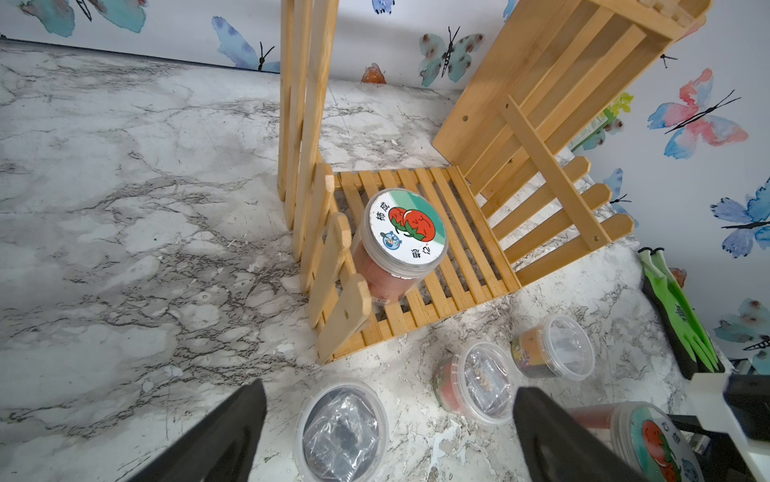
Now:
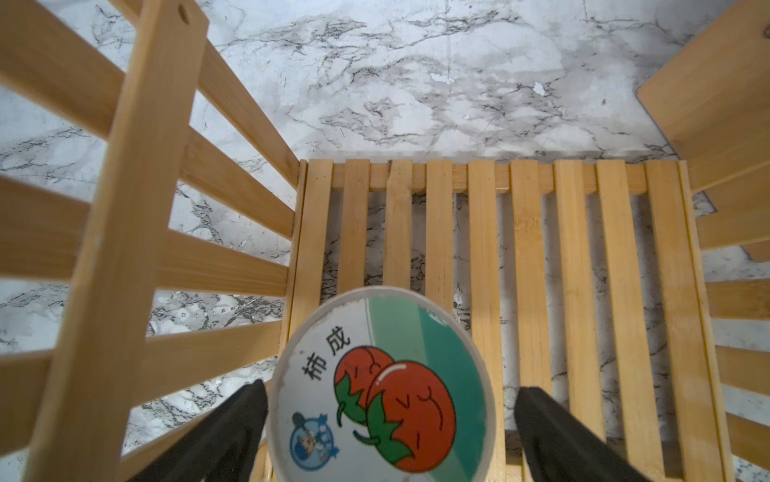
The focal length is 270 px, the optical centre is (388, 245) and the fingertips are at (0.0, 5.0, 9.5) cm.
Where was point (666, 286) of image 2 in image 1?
[470, 211]
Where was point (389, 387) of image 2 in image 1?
[409, 218]
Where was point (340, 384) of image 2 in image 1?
[392, 220]
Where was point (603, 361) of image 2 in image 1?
[464, 248]
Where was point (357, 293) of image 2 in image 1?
[383, 191]
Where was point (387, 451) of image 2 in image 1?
[417, 237]
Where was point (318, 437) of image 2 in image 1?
[392, 238]
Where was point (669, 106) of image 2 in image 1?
[445, 146]
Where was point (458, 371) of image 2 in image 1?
[428, 210]
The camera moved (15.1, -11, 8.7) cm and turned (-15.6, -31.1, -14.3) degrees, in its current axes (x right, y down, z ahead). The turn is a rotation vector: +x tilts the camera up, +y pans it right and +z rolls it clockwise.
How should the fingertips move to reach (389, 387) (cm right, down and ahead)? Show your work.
Match in image 1: (409, 218)
Lens distortion: small
With the camera's turn undone = (409, 218) rotated by (15.6, 31.1, 14.3) degrees = (609, 153)
Disparity in y = 153 - 387 = -234 px
Pixels from centre = 153 - 245 = -92 px
Depth = (focal length * move down - pixels from centre * move ahead) / disparity = (270 * (-11) - (-92) * 8.7) / (-234) = (-2970 - (-800.4)) / (-234) = -2169.6 / (-234) = 9.3 cm
Right of the camera ≈ 0.0 cm
Down from the camera ≈ 4.6 cm
Offset = (right, down, depth) - fingertips = (0.0, 4.6, 9.3) - (0.0, 5.0, 9.5) = (0.0, -0.4, -0.2) cm
Between the fingers? yes
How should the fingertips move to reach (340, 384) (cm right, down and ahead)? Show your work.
Match in image 1: (392, 220)
Lens distortion: small
With the camera's turn undone = (392, 220) rotated by (15.6, 31.1, 14.3) degrees = (582, 152)
Disparity in x = 582 - 340 = 242 px
Pixels from centre = 582 - 388 = 194 px
Depth = (focal length * move right - pixels from centre * move ahead) / disparity = (270 * 15.1 - 194 * 8.7) / 242 = (4077 - 1687.8) / 242 = 2389.2 / 242 = 9.9 cm
Right of the camera ≈ -1.8 cm
Down from the camera ≈ 4.8 cm
Offset = (right, down, depth) - fingertips = (-1.8, 4.8, 9.9) - (0.0, 5.0, 9.5) = (-1.8, -0.2, 0.4) cm
Between the fingers? yes
